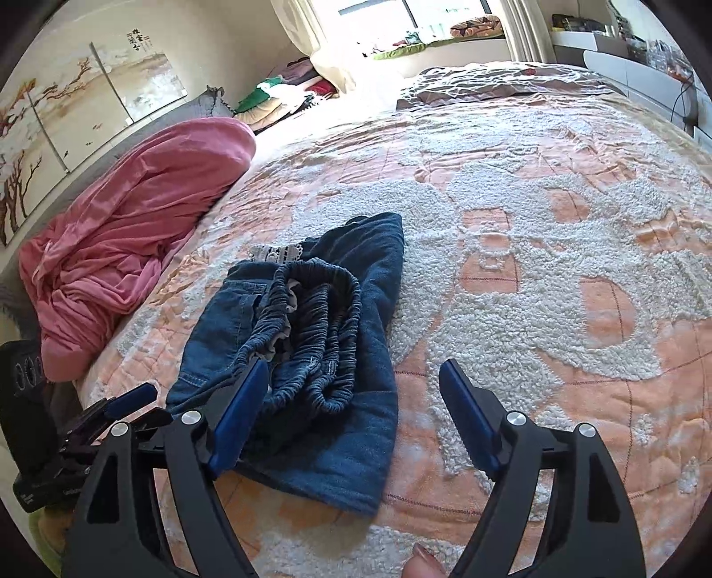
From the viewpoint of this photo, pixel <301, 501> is 13 cm away.
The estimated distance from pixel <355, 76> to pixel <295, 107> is 72 cm.
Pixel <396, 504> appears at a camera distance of 11 cm.
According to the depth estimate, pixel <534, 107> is 37 cm from the camera.
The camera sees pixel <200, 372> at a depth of 18 cm.
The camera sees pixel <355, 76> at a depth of 186 cm.
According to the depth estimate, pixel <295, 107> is 167 cm from the camera.
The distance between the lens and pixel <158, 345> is 33 cm.
